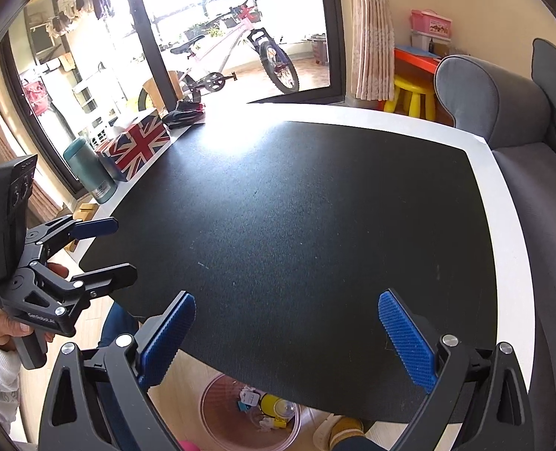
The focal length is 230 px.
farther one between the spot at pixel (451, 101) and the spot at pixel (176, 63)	the spot at pixel (176, 63)
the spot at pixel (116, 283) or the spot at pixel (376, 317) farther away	the spot at pixel (376, 317)
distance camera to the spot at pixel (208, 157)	41.7 cm
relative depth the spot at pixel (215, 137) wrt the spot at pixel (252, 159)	8.2 cm
